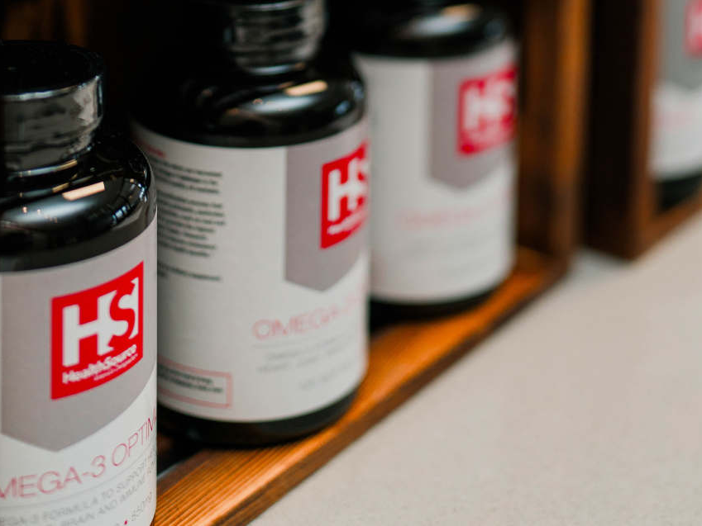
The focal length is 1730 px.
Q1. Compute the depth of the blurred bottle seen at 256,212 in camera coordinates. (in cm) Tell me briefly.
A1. The depth is 48.5 centimeters.

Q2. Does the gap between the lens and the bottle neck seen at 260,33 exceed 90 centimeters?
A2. no

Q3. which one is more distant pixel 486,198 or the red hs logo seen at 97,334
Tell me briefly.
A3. Pixel 486,198 is further.

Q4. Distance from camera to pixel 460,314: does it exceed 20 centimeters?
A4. yes

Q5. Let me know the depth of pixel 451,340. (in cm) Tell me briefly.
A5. Around 59.1 centimeters.

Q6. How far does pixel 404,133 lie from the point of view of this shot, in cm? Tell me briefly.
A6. 56.4 centimeters from the camera.

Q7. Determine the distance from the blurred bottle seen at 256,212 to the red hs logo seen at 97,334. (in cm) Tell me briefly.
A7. Best guess: 6.9 centimeters.

